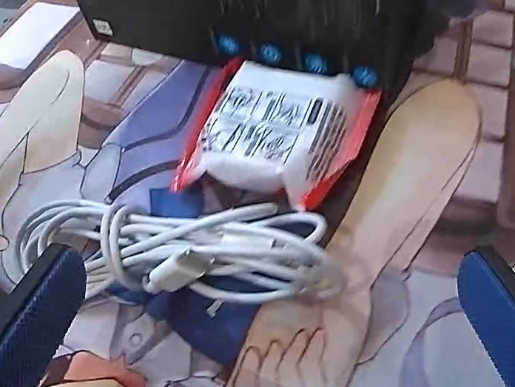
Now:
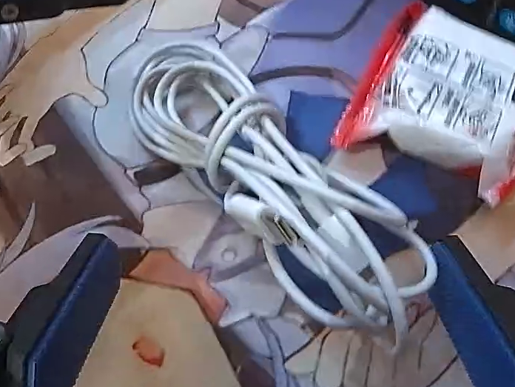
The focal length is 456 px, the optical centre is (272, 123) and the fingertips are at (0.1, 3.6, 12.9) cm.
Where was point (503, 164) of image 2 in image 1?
[302, 178]
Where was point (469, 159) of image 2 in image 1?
[274, 180]
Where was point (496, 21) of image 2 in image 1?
[306, 66]
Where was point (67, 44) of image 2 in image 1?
out of view
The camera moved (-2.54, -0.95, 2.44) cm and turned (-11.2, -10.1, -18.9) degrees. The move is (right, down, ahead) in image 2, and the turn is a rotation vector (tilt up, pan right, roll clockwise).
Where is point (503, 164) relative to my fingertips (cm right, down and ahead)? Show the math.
In image 1: (302, 178)
Lens distortion: too large to triangulate
Depth ≈ 12.1 cm
Right of the camera ≈ 6.8 cm
Down from the camera ≈ 1.2 cm
From the fingertips = (right, down, depth) - fingertips = (6.8, 1.2, 12.1) - (0.1, 3.6, 12.9) = (6.7, -2.4, -0.8) cm
Would closing now pinch that exact spot? no
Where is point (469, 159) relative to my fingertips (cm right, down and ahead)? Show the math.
In image 1: (274, 180)
Lens distortion: too large to triangulate
Depth ≈ 12.5 cm
Right of the camera ≈ 5.8 cm
Down from the camera ≈ 1.1 cm
From the fingertips = (right, down, depth) - fingertips = (5.8, 1.1, 12.5) - (0.1, 3.6, 12.9) = (5.7, -2.5, -0.4) cm
Would closing now pinch that exact spot? no
